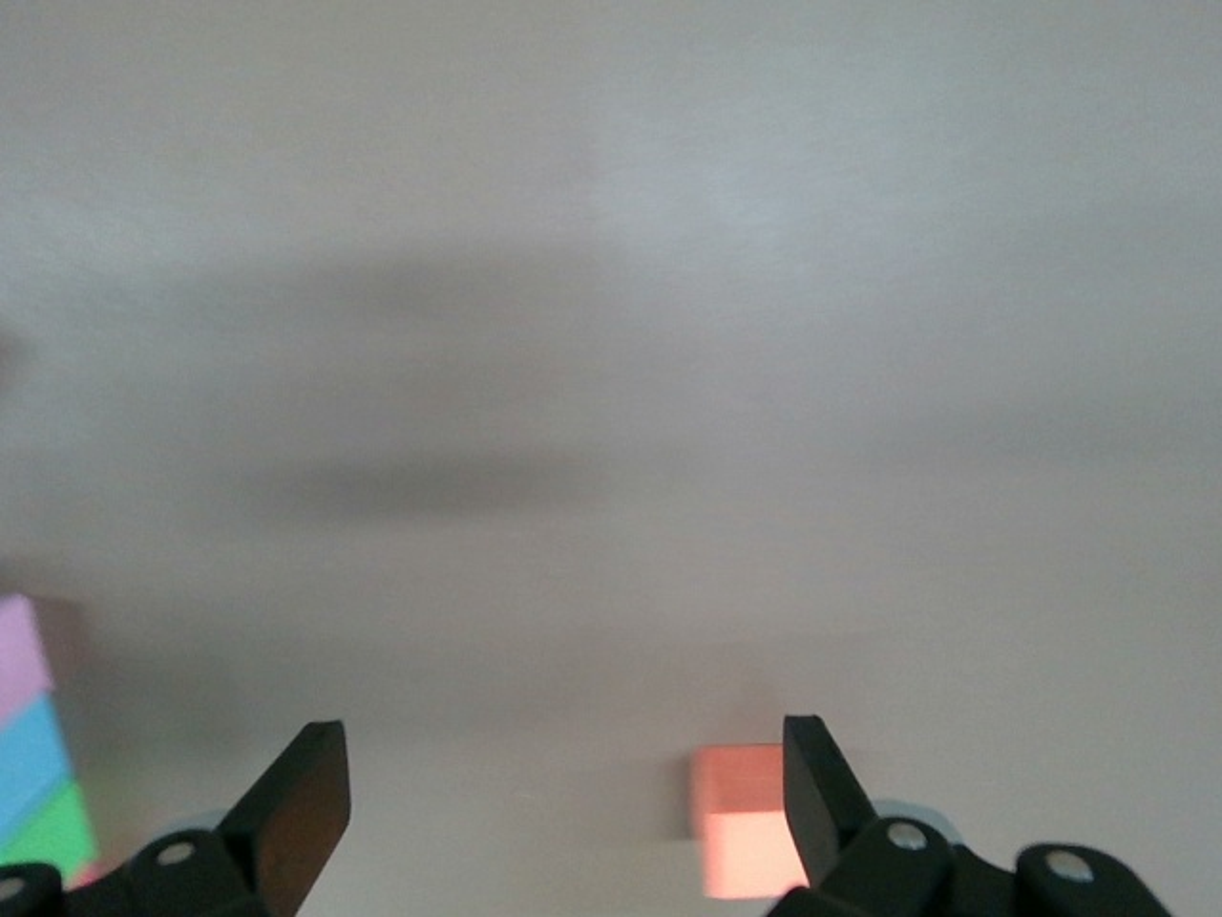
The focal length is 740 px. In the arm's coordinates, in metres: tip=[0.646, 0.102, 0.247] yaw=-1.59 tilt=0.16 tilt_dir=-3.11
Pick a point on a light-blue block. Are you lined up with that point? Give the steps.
Light-blue block: pixel (35, 768)
Spot straight below the gripper: (586, 447)
Error right in the image ≈ -0.324 m
Error up in the image ≈ -0.184 m
Image right, in the arm's axes = (cos(yaw), sin(yaw)) = (cos(-1.59), sin(-1.59)) = (-0.019, -1.000)
Image up, in the arm's axes = (-sin(yaw), cos(yaw)) = (1.000, -0.019)
Move = error right · image right + error up · image up = -0.324 · (-0.019, -1.000) + (-0.184) · (1.000, -0.019) = (-0.178, 0.327) m
Goal = tip + move = (0.646, 0.102) + (-0.178, 0.327) = (0.468, 0.429) m
Distance to move = √((-0.178)² + 0.327²) = 0.372 m
Lined up (within 0.02 m)? 0.372 ≥ 0.02, so no
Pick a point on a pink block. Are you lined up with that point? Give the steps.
Pink block: pixel (23, 663)
Spot straight below the gripper: (586, 447)
Error right in the image ≈ -0.323 m
Error up in the image ≈ -0.120 m
Image right, in the arm's axes = (cos(yaw), sin(yaw)) = (cos(-1.59), sin(-1.59)) = (-0.019, -1.000)
Image up, in the arm's axes = (-sin(yaw), cos(yaw)) = (1.000, -0.019)
Move = error right · image right + error up · image up = -0.323 · (-0.019, -1.000) + (-0.120) · (1.000, -0.019) = (-0.114, 0.325) m
Goal = tip + move = (0.646, 0.102) + (-0.114, 0.325) = (0.532, 0.427) m
Distance to move = √((-0.114)² + 0.325²) = 0.344 m
Lined up (within 0.02 m)? 0.344 ≥ 0.02, so no
